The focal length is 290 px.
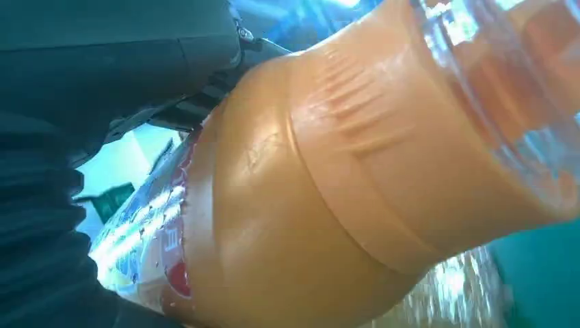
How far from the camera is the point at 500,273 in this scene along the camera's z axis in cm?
21.4

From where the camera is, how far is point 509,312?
0.579 ft

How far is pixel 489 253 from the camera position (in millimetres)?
239

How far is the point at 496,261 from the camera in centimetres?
22.9

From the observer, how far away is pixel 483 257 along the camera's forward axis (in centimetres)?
23.5
